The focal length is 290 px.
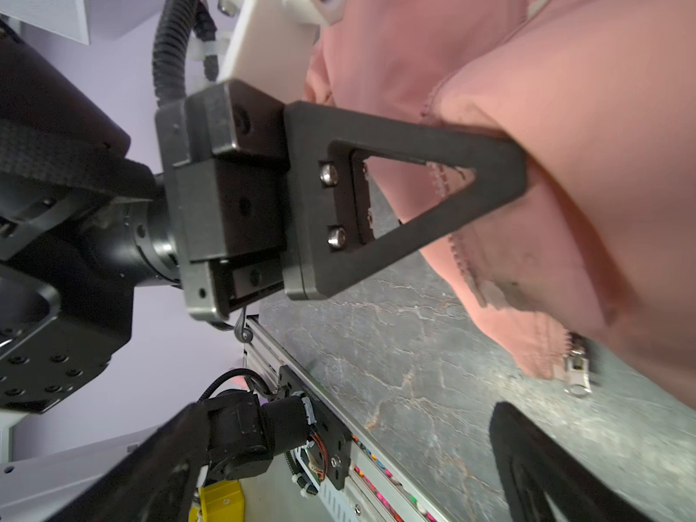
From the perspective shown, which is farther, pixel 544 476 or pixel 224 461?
pixel 224 461

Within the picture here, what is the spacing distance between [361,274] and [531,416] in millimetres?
175

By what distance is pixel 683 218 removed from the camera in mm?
74

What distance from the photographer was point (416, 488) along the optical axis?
27.9 cm

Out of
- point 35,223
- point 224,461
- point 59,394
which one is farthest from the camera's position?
point 224,461

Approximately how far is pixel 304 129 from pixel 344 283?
51 millimetres

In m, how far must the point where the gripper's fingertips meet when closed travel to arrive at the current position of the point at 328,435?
0.331

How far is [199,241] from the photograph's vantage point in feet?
0.278

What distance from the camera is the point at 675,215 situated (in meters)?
0.075

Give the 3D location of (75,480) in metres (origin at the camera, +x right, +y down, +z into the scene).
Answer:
(-0.234, 0.176, 0.258)

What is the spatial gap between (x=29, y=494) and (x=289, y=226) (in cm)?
32.7

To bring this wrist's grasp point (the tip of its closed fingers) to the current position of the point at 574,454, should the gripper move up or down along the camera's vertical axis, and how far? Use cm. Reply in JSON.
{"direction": "down", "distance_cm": 6.0}

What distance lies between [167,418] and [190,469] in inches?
25.96

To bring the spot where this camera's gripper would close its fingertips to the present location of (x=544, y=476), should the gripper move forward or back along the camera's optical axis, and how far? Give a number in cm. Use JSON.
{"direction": "back", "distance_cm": 2.8}

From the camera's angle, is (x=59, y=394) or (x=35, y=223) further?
(x=59, y=394)

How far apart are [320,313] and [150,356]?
41.0 cm

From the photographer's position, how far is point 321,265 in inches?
4.09

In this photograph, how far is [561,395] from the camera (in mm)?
183

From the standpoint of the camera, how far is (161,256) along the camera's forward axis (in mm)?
123

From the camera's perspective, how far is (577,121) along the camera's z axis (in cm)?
8.0

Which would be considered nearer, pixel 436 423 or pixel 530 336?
pixel 530 336

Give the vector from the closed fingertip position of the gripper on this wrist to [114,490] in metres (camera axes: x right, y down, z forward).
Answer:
(-0.050, -0.001, -0.030)

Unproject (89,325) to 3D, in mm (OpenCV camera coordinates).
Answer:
(-111, 26, 127)

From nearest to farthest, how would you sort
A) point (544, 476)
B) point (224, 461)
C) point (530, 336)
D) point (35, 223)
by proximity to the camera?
point (544, 476), point (35, 223), point (530, 336), point (224, 461)

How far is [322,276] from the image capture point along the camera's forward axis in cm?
10.4

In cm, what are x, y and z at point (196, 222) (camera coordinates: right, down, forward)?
(-4.4, -1.1, 8.4)

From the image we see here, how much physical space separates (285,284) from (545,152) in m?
0.094
